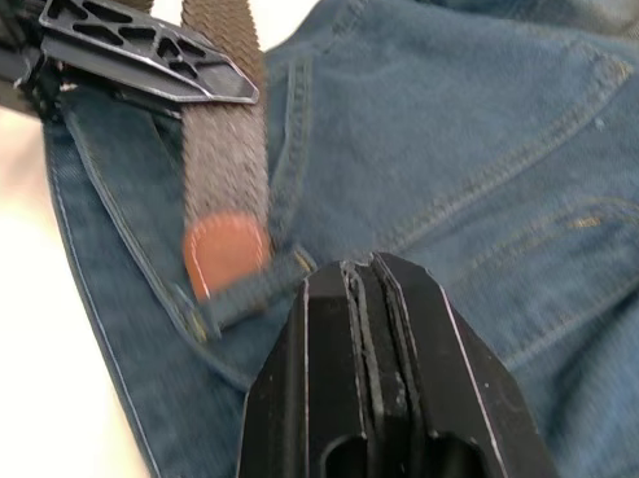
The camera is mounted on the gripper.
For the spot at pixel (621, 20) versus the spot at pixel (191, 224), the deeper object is the spot at pixel (621, 20).
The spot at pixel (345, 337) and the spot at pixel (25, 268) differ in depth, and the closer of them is the spot at pixel (345, 337).
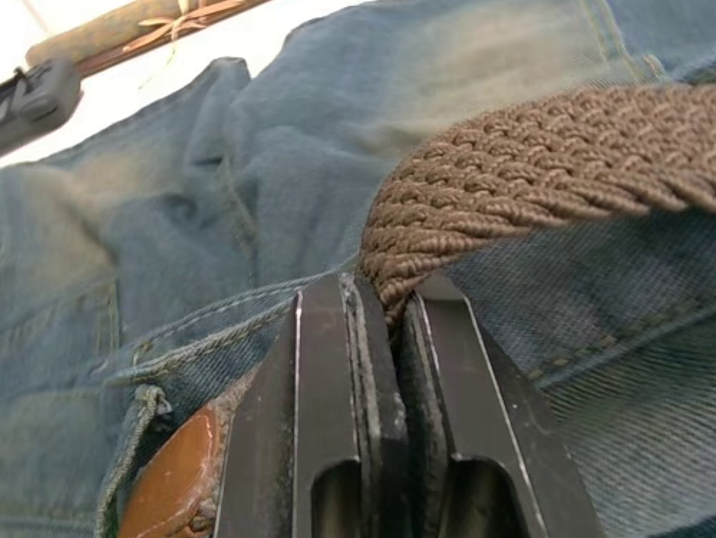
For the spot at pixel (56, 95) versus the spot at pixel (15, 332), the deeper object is the spot at pixel (56, 95).
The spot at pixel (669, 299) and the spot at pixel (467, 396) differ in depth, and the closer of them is the spot at pixel (467, 396).
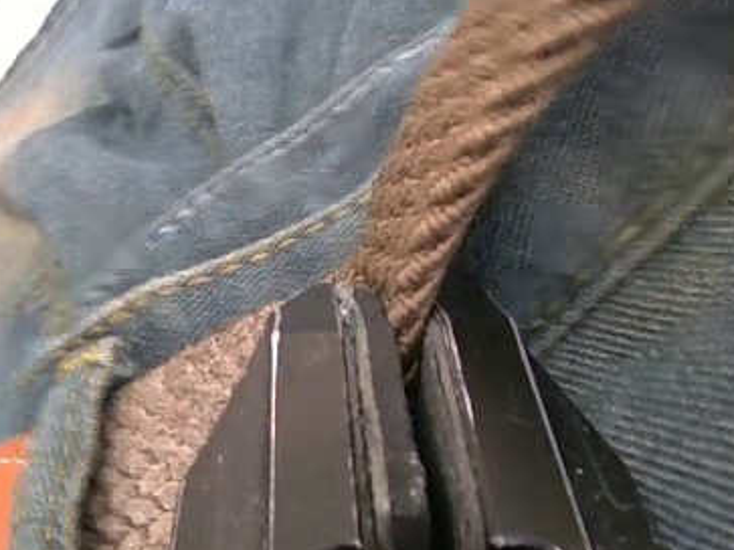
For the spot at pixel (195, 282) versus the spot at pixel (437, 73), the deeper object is the spot at pixel (195, 282).
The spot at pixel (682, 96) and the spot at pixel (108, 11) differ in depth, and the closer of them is the spot at pixel (682, 96).
